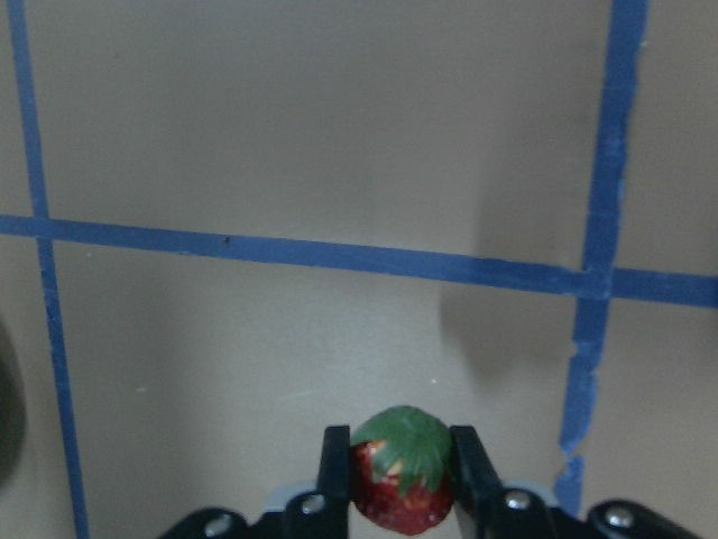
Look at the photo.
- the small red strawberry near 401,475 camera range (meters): 0.133
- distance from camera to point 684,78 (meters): 0.149
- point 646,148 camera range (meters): 0.156
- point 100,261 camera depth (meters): 0.235
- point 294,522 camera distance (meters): 0.107
